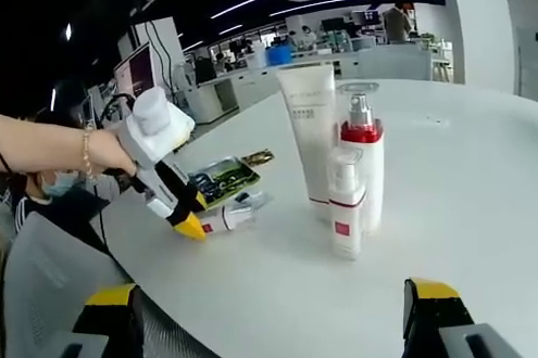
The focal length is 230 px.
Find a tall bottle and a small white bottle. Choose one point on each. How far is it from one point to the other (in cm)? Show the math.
Tall bottle: pixel (362, 133), depth ≈ 18.8 cm
Small white bottle: pixel (347, 190), depth ≈ 17.8 cm
Gap across the image ≈ 5.3 cm
Depth gap = 18.8 - 17.8 = 1.0 cm
Total distance = √(gap across the image² + depth gap²) = √(5.3² + 1.0²) = 5.4 cm
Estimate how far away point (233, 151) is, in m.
0.558
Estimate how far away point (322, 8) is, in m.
3.813
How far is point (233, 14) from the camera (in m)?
4.116
